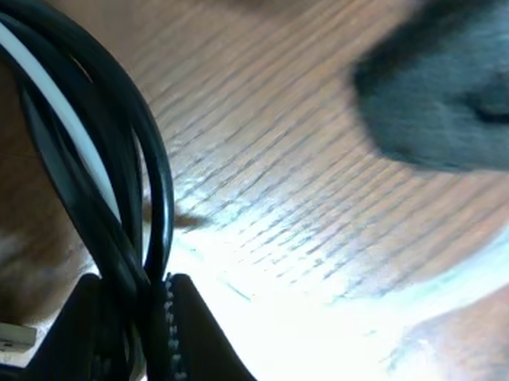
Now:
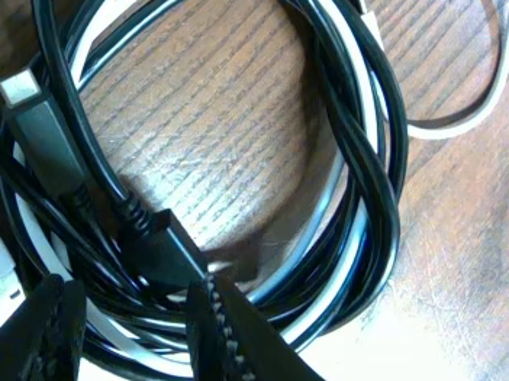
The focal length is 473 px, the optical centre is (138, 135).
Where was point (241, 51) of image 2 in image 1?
[248, 169]
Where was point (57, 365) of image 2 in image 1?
on the gripper
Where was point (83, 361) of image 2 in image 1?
out of view
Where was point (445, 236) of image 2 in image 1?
[443, 365]
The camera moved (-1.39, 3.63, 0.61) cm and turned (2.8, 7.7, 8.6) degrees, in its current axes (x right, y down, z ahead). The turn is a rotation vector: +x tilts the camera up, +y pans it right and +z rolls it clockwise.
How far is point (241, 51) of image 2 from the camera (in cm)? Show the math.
In image 1: (248, 169)
Lens distortion: small
With the camera's turn undone = (248, 169) rotated by (-2.8, -7.7, -8.6) degrees = (189, 179)
Disparity in y = 179 − 51 = 128 px
Pixels from centre = 179 − 135 = 44 px
Depth = (focal length × move down − pixels from centre × move ahead) / disparity = (473 × 3.63 − 44 × 0.61) / 128 = (1716.99 − 26.84) / 128 = 1690.15 / 128 = 13.2 cm
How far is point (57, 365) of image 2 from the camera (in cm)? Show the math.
In image 1: it moves with the camera, so can't triangulate
Depth ≈ 8.3 cm
